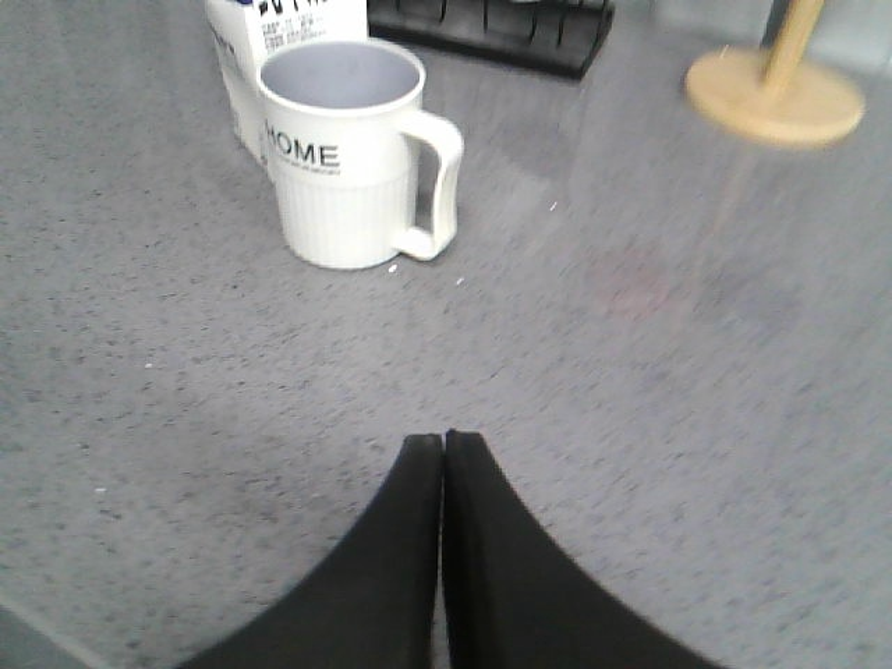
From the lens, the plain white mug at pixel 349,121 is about 31 cm away.
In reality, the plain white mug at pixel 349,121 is 10 cm wide.
